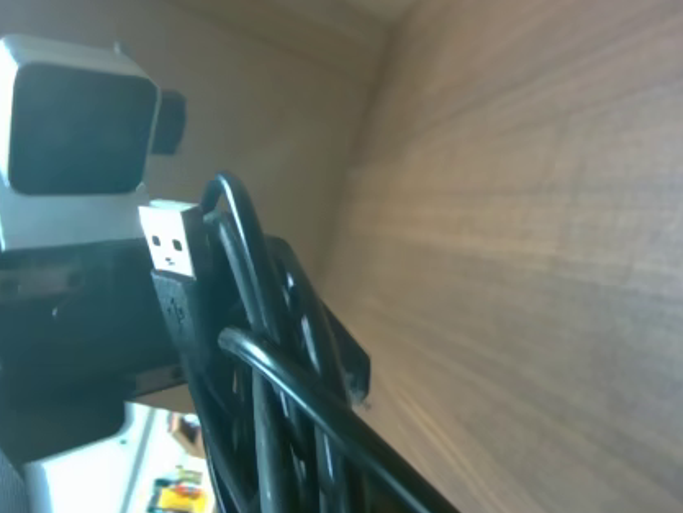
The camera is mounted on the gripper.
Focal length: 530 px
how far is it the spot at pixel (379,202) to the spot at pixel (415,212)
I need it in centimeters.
14.2 cm

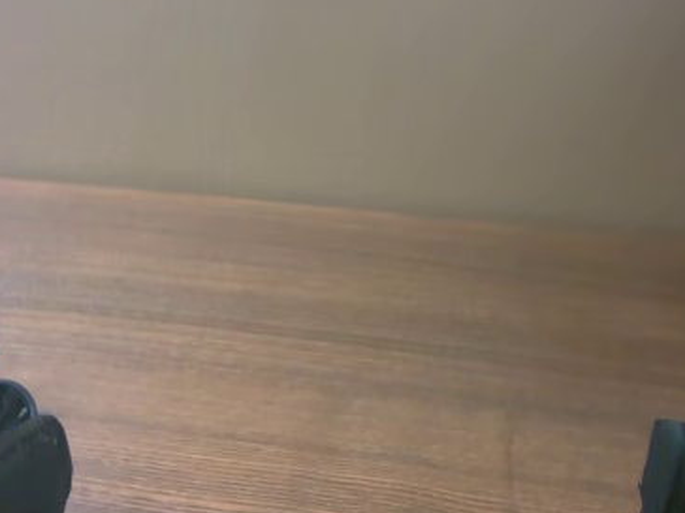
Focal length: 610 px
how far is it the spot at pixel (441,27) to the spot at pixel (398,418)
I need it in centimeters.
35.9 cm

